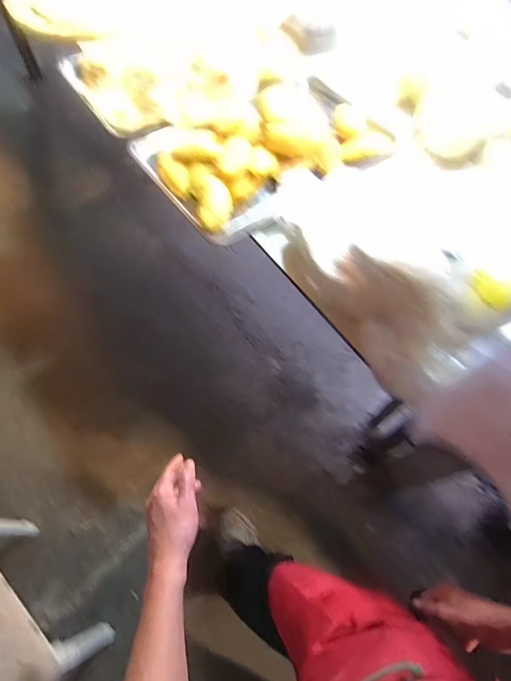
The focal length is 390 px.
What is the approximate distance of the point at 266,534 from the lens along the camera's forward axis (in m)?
1.285

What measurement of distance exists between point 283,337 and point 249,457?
0.500m

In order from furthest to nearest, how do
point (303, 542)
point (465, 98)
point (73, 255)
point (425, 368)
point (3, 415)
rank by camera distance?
point (73, 255), point (3, 415), point (303, 542), point (465, 98), point (425, 368)

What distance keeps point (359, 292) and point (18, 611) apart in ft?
3.142

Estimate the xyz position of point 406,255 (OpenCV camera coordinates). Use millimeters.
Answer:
(385, -218, 990)

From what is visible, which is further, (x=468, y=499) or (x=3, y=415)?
(x=3, y=415)

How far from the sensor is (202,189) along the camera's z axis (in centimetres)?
85.1

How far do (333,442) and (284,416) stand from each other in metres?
0.212

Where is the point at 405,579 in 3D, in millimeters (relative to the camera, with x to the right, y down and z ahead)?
(498, 793, 1286)

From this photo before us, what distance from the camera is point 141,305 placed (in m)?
1.730

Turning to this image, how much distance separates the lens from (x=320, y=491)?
1403mm

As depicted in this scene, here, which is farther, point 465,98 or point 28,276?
point 28,276

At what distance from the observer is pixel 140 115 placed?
3.238ft

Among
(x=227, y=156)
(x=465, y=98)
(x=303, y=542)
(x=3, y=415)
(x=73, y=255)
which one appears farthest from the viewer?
(x=73, y=255)

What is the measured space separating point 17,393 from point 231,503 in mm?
960

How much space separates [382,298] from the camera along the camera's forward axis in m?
0.641

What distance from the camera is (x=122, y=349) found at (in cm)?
168.8

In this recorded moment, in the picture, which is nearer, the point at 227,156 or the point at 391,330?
the point at 391,330

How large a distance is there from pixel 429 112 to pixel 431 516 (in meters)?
1.310

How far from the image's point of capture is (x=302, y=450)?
1.467 m

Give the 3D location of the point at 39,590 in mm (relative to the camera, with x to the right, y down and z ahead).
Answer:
(-685, 791, 1226)

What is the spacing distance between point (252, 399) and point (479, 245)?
97.0cm

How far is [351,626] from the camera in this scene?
1.877ft
